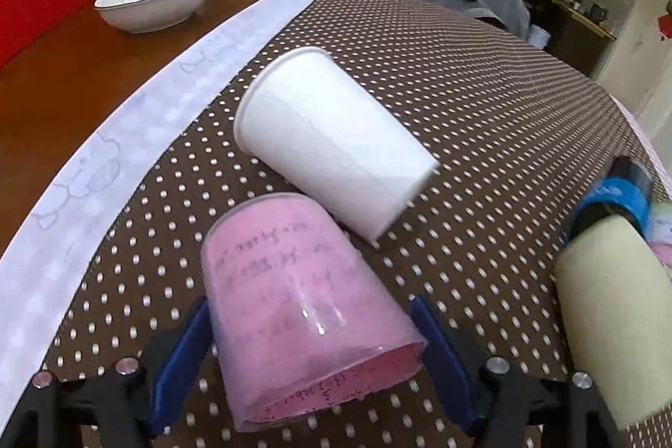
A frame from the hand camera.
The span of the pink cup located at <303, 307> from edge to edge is 5.3 cm.
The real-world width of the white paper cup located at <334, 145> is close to 5.7 cm.
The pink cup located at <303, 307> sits 8.3 cm from the camera.
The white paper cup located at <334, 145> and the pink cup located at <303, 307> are 7.5 cm apart.
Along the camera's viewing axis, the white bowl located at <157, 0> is 27.1 cm out.
